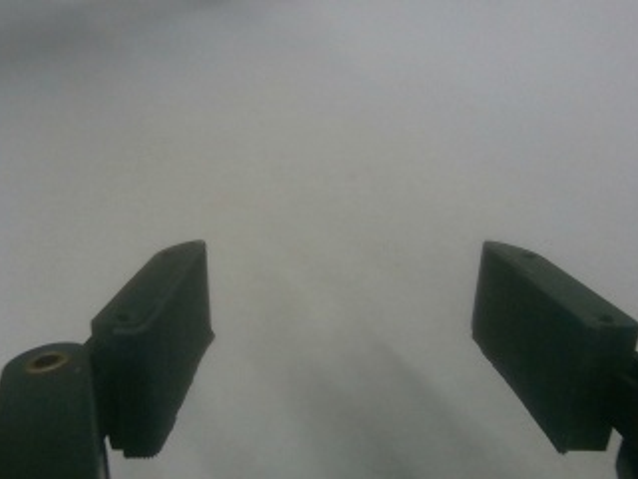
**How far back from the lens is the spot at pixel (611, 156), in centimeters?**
~18.6 centimeters

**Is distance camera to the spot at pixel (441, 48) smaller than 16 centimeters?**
no

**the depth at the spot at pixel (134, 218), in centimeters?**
~17.0 centimeters

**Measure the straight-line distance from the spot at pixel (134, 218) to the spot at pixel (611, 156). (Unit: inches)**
~7.8 inches

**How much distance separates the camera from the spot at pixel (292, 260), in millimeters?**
~156 millimeters

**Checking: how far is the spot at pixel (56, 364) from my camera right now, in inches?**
~2.5 inches

